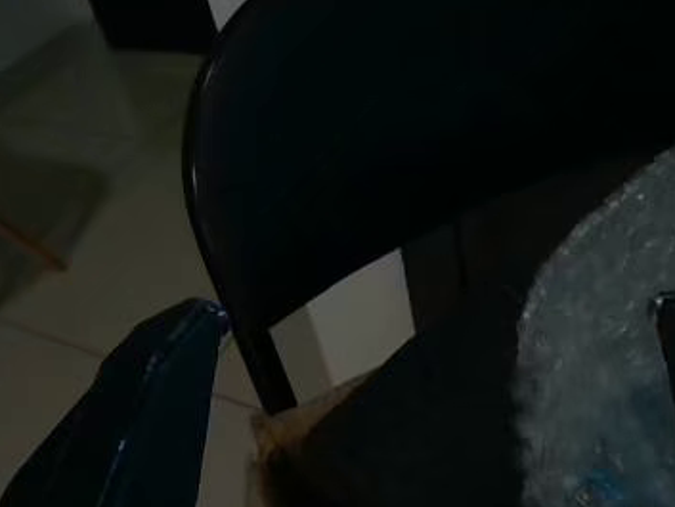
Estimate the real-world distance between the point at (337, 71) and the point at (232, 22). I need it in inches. My estimate is 2.4 inches.
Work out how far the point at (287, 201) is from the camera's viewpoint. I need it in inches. I'd say 16.6 inches.
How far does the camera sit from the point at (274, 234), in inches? I'd estimate 16.7 inches.
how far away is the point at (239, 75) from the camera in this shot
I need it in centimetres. About 40.2 centimetres.
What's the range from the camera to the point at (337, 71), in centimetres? I'd estimate 41.6 centimetres.
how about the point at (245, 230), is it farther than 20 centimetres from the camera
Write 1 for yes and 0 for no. 1
